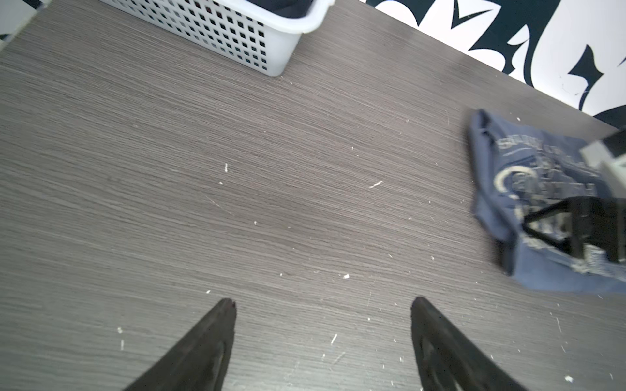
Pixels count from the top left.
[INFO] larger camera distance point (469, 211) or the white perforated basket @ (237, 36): point (469, 211)
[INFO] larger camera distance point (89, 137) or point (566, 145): point (566, 145)
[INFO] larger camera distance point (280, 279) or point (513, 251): point (513, 251)
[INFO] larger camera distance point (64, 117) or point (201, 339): point (64, 117)
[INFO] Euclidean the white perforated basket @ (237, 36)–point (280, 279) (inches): 10
